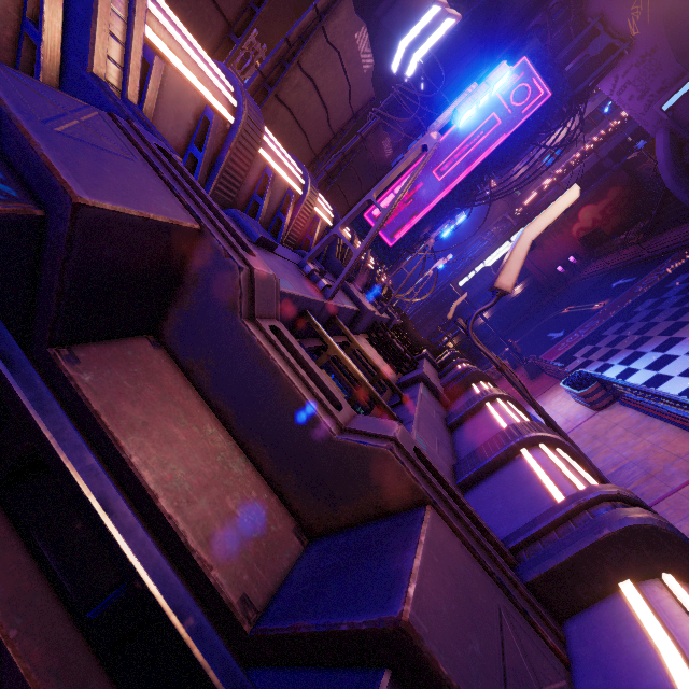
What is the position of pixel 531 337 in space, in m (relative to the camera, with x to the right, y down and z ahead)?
(16.01, -0.60, 29.53)

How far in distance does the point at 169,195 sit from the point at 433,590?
1788mm

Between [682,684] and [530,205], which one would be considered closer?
[682,684]

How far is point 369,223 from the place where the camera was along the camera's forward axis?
2183 centimetres

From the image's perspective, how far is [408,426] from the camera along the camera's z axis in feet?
11.0

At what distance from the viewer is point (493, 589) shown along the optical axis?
4.11 ft

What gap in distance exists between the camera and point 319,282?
4.33 meters

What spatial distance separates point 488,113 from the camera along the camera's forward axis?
1997 centimetres

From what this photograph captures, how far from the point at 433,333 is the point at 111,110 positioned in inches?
1718

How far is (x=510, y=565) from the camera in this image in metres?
1.55

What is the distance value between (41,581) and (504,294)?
4.30 metres

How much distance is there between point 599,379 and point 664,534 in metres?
12.5

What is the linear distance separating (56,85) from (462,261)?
143 ft

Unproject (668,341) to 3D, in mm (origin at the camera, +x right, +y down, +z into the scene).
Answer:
(12237, -102, 13031)

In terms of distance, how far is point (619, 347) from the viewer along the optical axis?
1562 cm

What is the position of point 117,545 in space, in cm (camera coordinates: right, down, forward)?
(-55, 49, 84)

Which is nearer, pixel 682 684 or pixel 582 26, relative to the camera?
pixel 682 684

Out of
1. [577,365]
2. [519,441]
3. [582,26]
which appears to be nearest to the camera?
[519,441]

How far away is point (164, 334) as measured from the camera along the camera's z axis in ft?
5.42

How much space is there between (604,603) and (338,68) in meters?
11.3

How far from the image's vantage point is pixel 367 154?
44.0 feet

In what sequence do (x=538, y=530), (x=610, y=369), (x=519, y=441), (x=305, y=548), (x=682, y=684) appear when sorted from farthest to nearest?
(x=610, y=369), (x=519, y=441), (x=538, y=530), (x=305, y=548), (x=682, y=684)

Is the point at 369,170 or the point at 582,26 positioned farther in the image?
the point at 582,26
